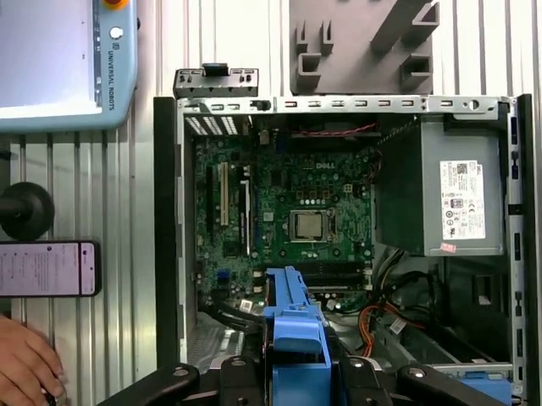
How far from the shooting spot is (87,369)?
0.476 metres

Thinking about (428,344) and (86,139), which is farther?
(86,139)

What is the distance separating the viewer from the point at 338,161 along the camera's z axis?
0.468 m

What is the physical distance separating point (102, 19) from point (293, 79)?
0.269 meters

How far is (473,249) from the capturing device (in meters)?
0.326

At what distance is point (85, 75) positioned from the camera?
17.63 inches

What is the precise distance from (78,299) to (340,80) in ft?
1.616

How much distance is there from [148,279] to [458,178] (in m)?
0.413

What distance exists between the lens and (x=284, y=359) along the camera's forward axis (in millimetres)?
123

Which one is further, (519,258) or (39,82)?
(39,82)

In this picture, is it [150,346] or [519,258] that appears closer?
[519,258]

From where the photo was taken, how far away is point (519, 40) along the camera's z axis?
0.494 m

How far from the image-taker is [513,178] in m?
0.318

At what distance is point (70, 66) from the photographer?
44.9 centimetres

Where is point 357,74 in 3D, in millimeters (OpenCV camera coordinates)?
(125, -192, 480)

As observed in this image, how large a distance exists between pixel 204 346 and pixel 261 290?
0.329ft

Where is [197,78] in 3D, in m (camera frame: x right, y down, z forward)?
(-0.078, -0.137, 0.353)

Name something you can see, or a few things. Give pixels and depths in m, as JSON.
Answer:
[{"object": "phone", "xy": [47, 267], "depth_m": 0.465}, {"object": "teach pendant", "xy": [59, 59], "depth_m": 0.450}]
